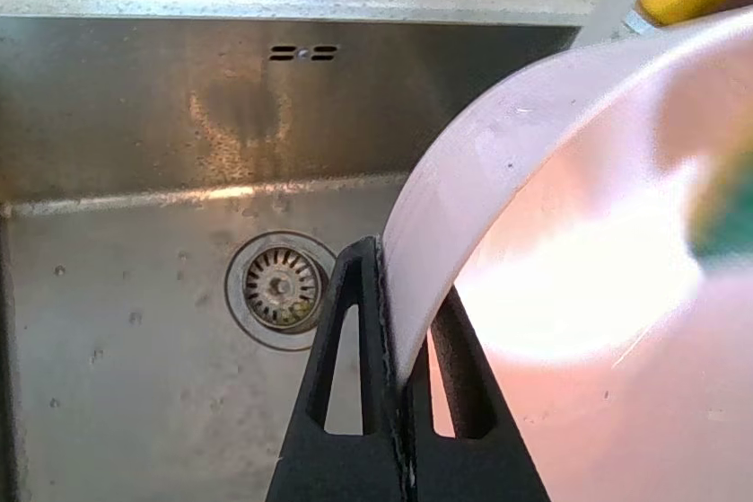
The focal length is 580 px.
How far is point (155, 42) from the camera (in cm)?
36.6
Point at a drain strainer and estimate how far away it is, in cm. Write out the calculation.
Pixel: (282, 265)
Endpoints: (259, 341), (290, 232)
Size in the image = sqrt((290 - 259)^2 + (341 - 232)^2) = 113 px
Physical size: about 11.1 cm
Distance = focal length * physical size / size in the image = 580 * 11.1 / 113 = 57.0 cm
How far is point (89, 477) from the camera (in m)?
0.45
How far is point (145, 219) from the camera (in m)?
0.53
